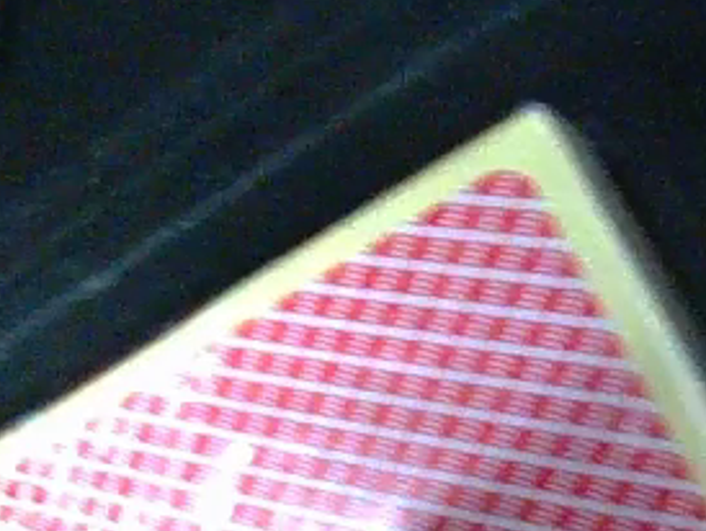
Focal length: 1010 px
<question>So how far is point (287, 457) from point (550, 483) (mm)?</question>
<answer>about 27 mm</answer>
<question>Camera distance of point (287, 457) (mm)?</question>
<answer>about 104 mm</answer>
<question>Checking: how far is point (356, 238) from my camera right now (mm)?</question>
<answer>about 104 mm</answer>
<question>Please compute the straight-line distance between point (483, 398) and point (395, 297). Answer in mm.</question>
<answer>about 13 mm</answer>
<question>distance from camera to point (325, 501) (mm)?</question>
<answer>about 102 mm</answer>
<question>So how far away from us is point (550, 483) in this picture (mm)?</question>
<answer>about 96 mm</answer>
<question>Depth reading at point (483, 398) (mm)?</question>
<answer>about 99 mm</answer>
